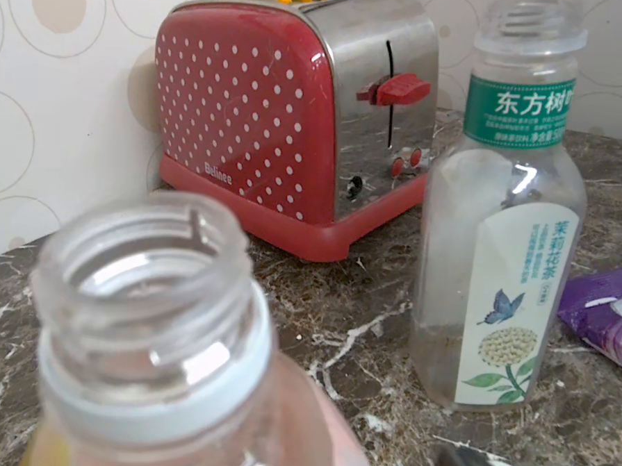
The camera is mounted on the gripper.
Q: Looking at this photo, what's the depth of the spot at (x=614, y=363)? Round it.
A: Looks like 13in.
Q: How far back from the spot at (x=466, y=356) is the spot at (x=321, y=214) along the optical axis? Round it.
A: The spot at (x=321, y=214) sits 4in further back.
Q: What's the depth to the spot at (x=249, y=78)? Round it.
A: Maybe 15in.
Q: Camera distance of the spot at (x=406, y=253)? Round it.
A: Looks like 17in.
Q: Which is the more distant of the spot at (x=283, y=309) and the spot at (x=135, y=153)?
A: Farther: the spot at (x=135, y=153)
